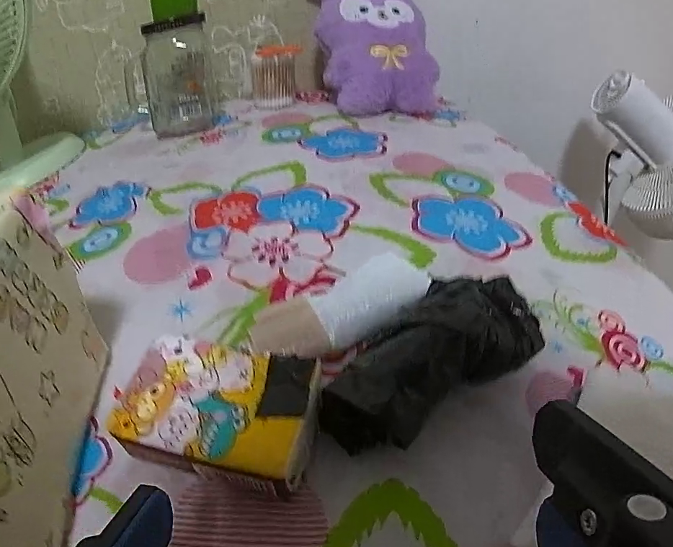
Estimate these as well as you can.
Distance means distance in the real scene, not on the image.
Now find how far the spot at pixel 86,269 is from the spot at pixel 577,281. Answer in a sentence.
The straight-line distance between the spot at pixel 577,281 and the spot at pixel 86,269 is 31.8 centimetres.
Can you tell how much farther the camera is from the spot at pixel 136,114 than from the spot at pixel 446,528? Answer in a sentence.
Relative to the camera, the spot at pixel 136,114 is deeper than the spot at pixel 446,528 by 44.3 centimetres.
From this vantage point, how far off is the spot at pixel 86,269? Answer in a sentence.
In this image, the depth of the spot at pixel 86,269 is roughly 26.9 centimetres.
